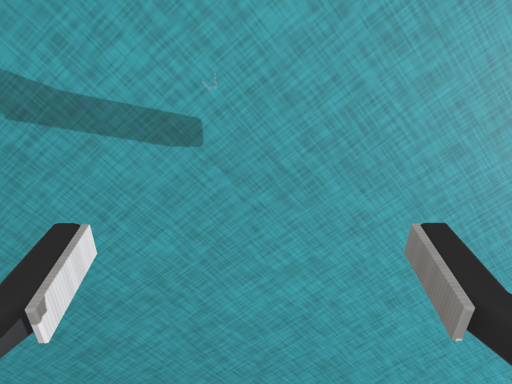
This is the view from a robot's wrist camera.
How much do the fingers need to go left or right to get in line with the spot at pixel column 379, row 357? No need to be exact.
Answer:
Close to 6 cm to the right.
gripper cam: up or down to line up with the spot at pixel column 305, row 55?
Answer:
Go up.
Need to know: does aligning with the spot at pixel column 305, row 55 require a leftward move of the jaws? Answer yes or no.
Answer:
No.
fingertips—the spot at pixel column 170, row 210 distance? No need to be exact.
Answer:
My estimate: 5 cm.
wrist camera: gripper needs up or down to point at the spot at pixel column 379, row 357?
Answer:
Down from the camera's view.
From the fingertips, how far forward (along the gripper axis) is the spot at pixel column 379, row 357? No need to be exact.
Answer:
4 cm forward.
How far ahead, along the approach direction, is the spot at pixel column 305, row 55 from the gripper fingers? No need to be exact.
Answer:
Something like 4 cm.
